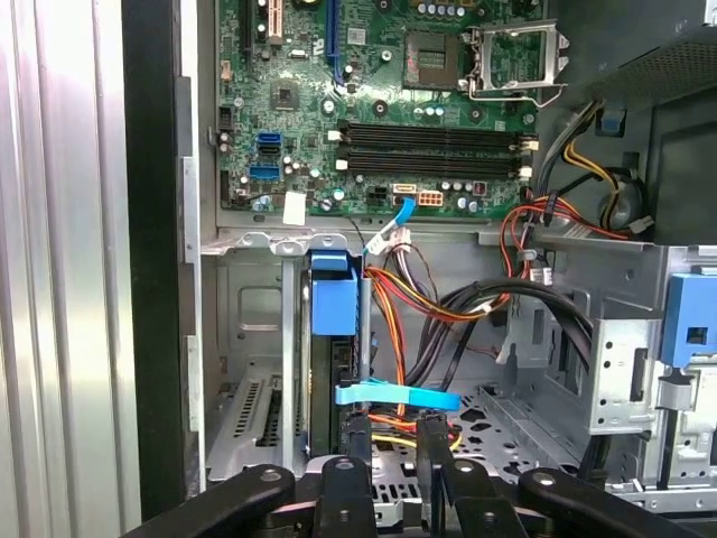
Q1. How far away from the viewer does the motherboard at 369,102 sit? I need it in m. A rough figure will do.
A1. about 0.34 m

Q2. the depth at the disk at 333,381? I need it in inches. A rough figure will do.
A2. about 9 in

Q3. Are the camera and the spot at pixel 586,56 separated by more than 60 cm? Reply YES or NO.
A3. NO

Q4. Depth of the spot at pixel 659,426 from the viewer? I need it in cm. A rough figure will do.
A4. about 23 cm

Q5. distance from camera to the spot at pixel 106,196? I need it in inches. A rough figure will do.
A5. about 13 in

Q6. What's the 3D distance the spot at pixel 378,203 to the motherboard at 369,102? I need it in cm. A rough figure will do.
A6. about 8 cm

